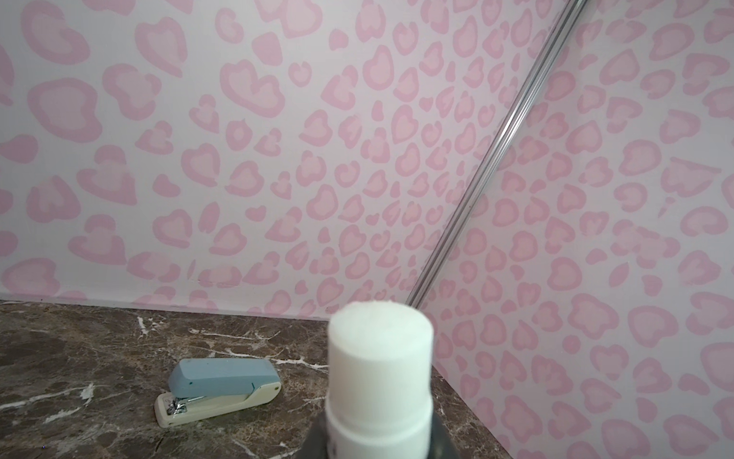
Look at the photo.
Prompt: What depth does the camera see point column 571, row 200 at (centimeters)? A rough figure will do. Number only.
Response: 72

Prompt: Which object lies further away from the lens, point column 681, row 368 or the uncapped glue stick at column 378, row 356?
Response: point column 681, row 368

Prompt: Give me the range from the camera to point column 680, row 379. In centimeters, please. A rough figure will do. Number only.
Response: 53

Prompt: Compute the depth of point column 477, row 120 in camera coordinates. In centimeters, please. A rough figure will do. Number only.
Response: 81

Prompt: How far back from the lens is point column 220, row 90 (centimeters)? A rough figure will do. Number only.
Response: 50

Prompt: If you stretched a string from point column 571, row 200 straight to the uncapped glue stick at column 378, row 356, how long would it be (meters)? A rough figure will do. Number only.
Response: 0.81

